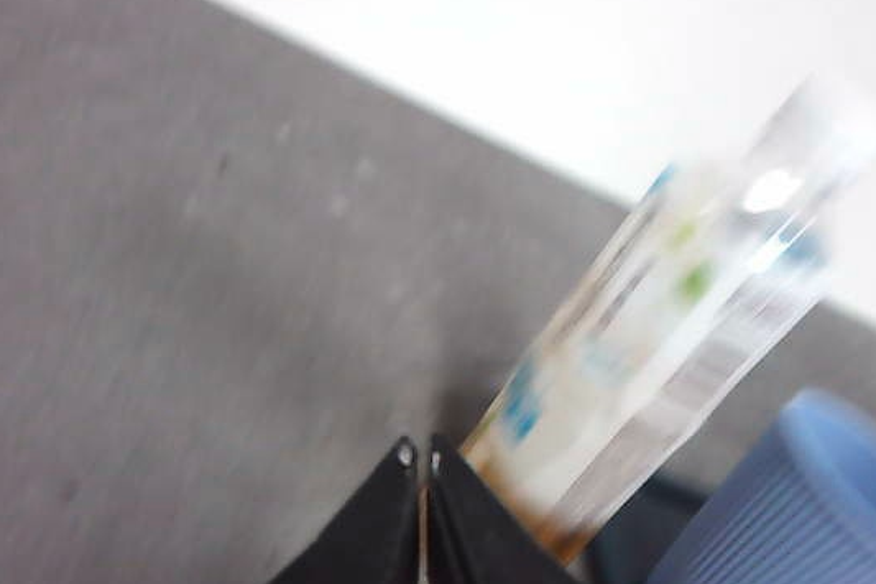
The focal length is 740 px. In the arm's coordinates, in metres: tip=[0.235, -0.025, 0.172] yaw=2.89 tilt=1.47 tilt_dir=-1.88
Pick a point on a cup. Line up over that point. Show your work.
Cup: pixel (797, 543)
Spot straight below the gripper: below the picture
Gap right in the picture ≈ 0.185 m
Gap up in the picture ≈ 0.109 m
Picture right, in the arm's axes = (cos(yaw), sin(yaw)) = (cos(2.89), sin(2.89)) = (-0.969, 0.249)
Picture up, in the arm's axes = (-sin(yaw), cos(yaw)) = (-0.249, -0.969)
Move = gap right × picture right + gap up × picture up = 0.185 × (-0.969, 0.249) + 0.109 × (-0.249, -0.969) = (-0.206, -0.060) m
Target = tip + move = (0.235, -0.025) + (-0.206, -0.060) = (0.029, -0.085) m
Length of the move = √((-0.206)² + (-0.060)²) = 0.215 m
Lined up to begin with (within 0.02 m)? 0.215 ≥ 0.02, so no
